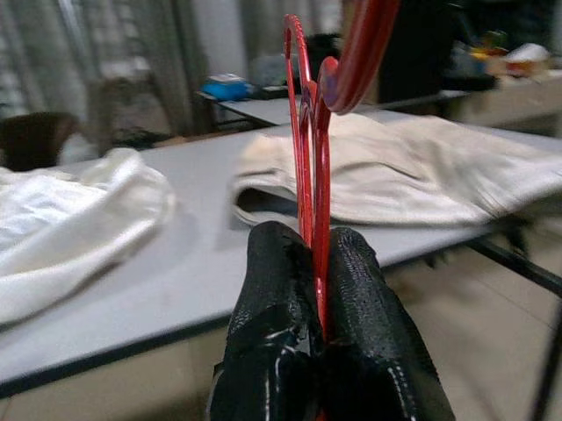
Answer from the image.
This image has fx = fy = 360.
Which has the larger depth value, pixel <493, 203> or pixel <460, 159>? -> pixel <460, 159>
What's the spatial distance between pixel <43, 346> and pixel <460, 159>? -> 47.0 cm
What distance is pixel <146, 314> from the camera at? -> 29.4 cm
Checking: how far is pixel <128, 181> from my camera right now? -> 38.6 cm
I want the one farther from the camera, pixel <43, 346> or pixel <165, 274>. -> pixel <165, 274>
